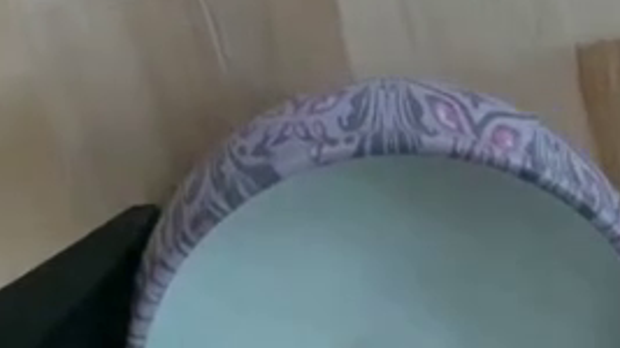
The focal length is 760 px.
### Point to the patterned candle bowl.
column 400, row 316

